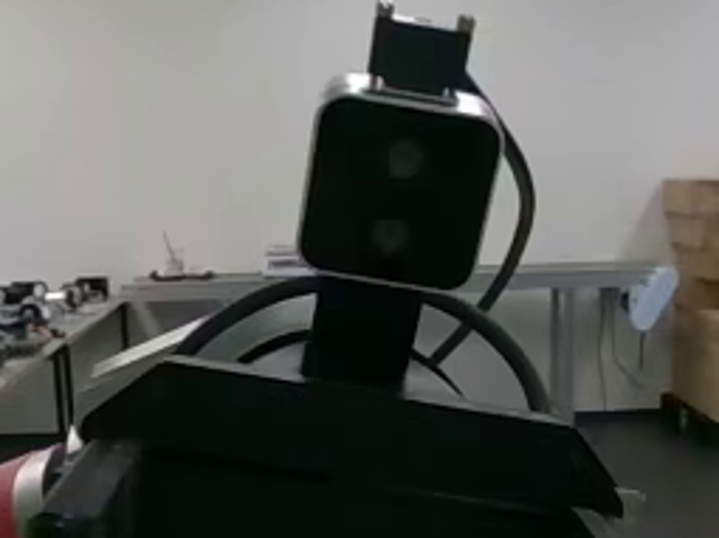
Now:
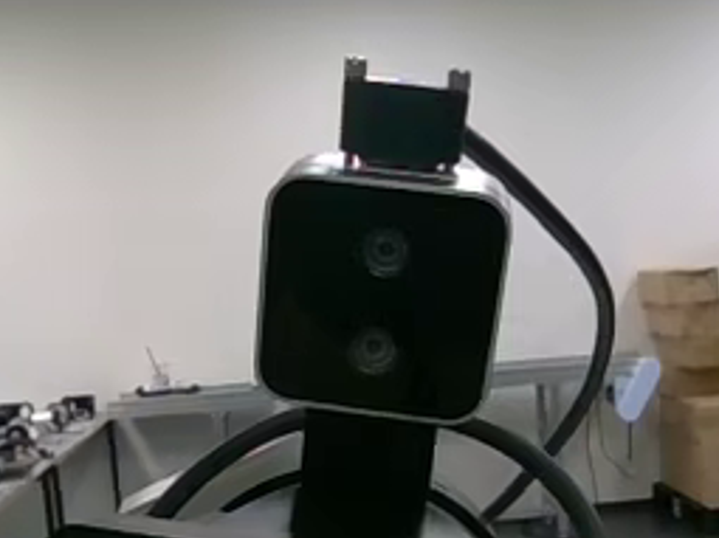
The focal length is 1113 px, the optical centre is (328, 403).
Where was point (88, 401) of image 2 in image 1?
[102, 283]
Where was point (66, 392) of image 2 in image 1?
[80, 273]
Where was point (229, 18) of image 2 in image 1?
out of view
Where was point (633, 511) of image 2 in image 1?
[639, 419]
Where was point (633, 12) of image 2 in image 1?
out of view
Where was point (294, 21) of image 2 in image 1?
out of view
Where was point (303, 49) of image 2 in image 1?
out of view
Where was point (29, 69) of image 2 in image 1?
out of view
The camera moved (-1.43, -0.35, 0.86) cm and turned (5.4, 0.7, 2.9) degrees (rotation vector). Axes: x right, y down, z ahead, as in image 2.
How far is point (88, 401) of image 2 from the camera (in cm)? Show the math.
Match in image 1: (102, 283)
Lens distortion: small
Without the rotation = (102, 283) rotated by (-5.4, -0.7, -2.9) degrees = (86, 400)
Shift in x = 86 − 88 = -2 px, too small to triangulate
Depth by eye ≈ 481.1 cm
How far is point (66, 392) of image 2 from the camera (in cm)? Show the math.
Match in image 1: (80, 273)
Lens distortion: small
Without the rotation = (80, 273) rotated by (-5.4, -0.7, -2.9) degrees = (64, 391)
Shift in x = 64 − 66 = -2 px, too small to triangulate
Depth by eye ≈ 493.0 cm
